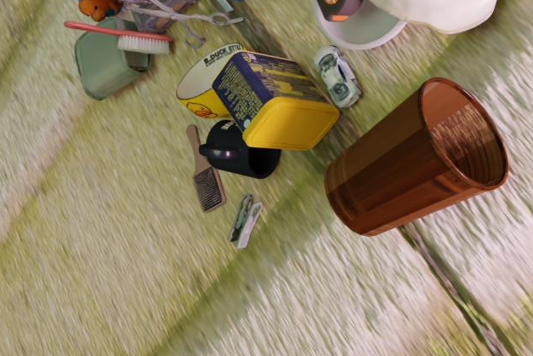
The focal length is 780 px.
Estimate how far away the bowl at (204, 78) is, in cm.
109.4
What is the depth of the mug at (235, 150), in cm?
105.8
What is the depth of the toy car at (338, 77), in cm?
100.1
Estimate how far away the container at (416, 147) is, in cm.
87.1
